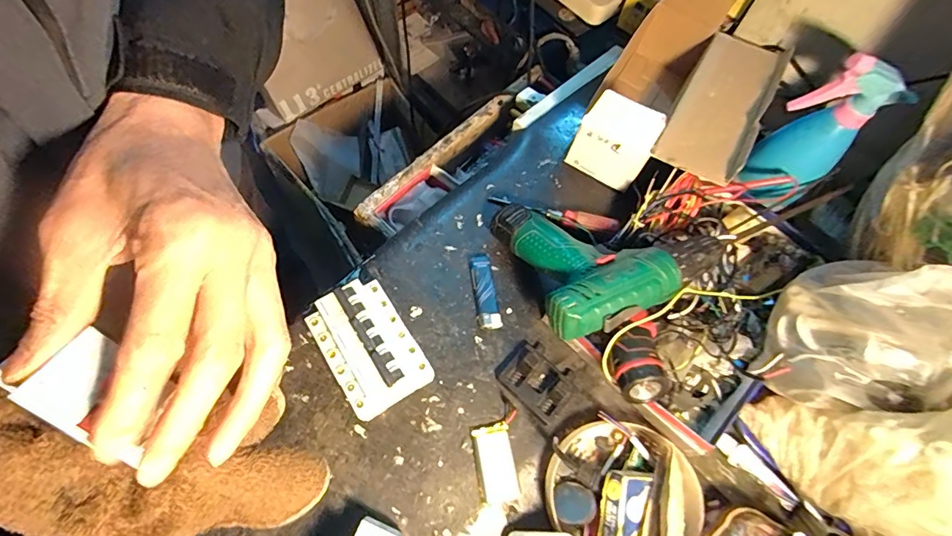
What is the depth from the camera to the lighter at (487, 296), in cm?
49.6
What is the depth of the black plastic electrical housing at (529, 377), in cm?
45.7
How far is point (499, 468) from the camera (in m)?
0.43
